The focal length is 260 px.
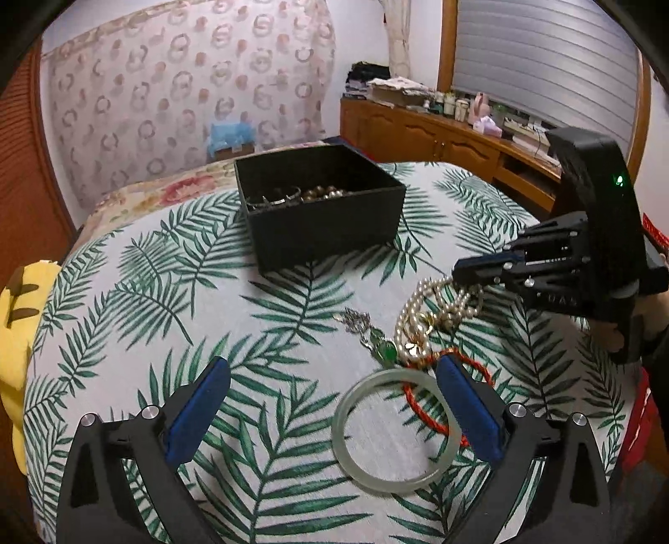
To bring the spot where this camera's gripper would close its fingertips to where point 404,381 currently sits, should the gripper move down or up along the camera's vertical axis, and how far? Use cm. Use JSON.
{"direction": "down", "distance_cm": 2.3}

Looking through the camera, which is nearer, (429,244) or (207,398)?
(207,398)

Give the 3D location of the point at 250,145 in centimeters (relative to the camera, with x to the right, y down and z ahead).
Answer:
(-62.2, -103.3, 164.3)

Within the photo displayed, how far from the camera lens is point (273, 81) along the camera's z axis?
4.902 feet

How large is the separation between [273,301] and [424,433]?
133mm

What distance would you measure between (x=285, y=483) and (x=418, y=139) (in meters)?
1.712

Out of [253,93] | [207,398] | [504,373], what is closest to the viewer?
[207,398]

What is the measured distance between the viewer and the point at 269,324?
0.551ft

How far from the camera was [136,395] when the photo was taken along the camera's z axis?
12.1cm

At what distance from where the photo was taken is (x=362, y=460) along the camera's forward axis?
11.0cm

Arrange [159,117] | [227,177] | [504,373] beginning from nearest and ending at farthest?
[504,373]
[227,177]
[159,117]

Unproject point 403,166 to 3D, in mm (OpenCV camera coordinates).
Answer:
(109, -185, 366)

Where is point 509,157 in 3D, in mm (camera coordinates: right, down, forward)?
(882, -636, 957)

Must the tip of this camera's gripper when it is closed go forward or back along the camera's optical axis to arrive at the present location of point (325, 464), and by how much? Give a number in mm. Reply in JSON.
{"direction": "back", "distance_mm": 22}

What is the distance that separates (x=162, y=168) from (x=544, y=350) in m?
2.234

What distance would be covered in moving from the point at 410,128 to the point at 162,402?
176.8 cm

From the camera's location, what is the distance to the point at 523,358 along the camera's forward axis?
0.488ft

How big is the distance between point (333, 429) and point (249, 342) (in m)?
0.076

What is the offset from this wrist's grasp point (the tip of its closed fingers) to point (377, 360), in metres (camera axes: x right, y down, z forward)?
(0.027, 0.012, 0.022)

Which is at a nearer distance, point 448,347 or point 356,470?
point 356,470

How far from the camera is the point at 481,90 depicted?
1.182m

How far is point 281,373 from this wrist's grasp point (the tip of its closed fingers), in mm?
38

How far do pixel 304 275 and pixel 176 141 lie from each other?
6.604ft

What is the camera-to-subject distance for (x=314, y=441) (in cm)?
11.7

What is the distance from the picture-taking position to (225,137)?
158.7cm

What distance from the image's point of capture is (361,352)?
0.156 m

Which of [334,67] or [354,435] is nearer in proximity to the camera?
[354,435]
